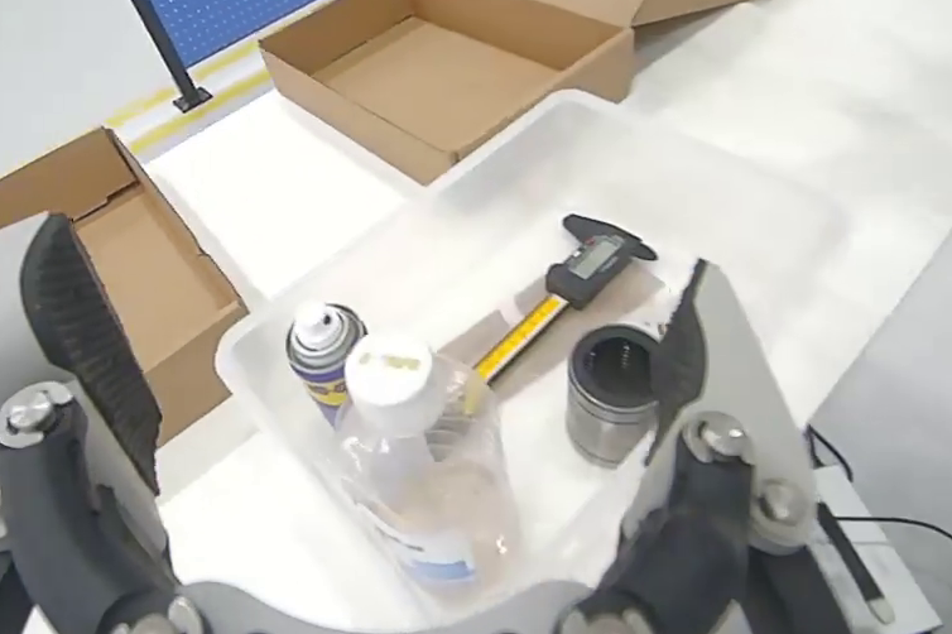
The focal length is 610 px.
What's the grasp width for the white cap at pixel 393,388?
About 2.8 centimetres.
